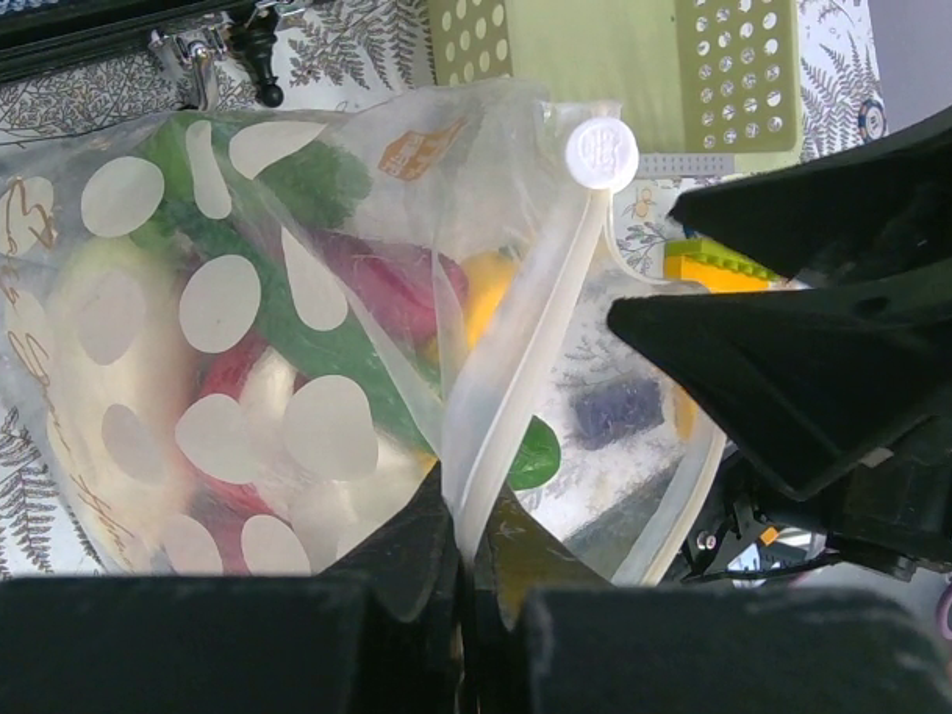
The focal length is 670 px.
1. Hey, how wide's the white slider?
15 mm
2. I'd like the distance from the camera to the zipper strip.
122 mm
